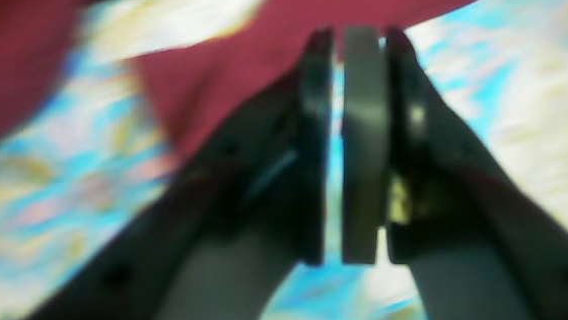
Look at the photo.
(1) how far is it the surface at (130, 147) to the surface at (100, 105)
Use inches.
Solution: Estimated: 0.7 inches.
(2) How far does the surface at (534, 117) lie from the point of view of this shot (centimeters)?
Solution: 22.3 centimeters.
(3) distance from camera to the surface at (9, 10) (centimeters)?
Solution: Its depth is about 20.2 centimeters.
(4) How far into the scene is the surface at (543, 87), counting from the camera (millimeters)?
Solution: 222 millimeters, roughly.
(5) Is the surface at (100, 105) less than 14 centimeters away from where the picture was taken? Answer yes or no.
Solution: no
